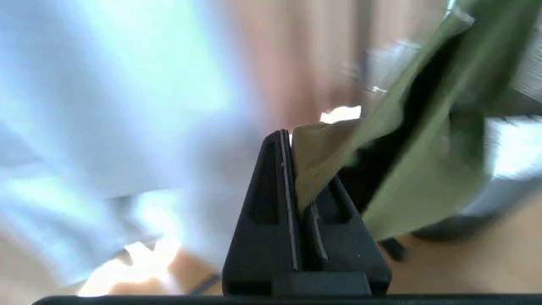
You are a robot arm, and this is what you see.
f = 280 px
Question: depth from camera for point (263,67)
Use a full sentence.
Answer: Looking through the camera, point (263,67) is about 0.697 m away.

Question: What depth does the camera see point (303,51) at? Use a full sentence.
Answer: The range from the camera to point (303,51) is 0.724 m.

Question: Quick one: point (418,251) or point (249,32), which is farther out from the camera? Use a full sentence.
Answer: For point (249,32) versus point (418,251), the deeper object is point (418,251).

Question: what depth is point (352,69) at
Use a full sentence.
Answer: The distance from the camera to point (352,69) is 0.845 m.

Question: From the camera, how far is point (205,270)? Use a full sentence.
Answer: The camera sees point (205,270) at a depth of 0.856 m.

Question: Camera-to-point (537,262) range? Use a full sentence.
Answer: From where the picture was taken, point (537,262) is about 0.697 m away.

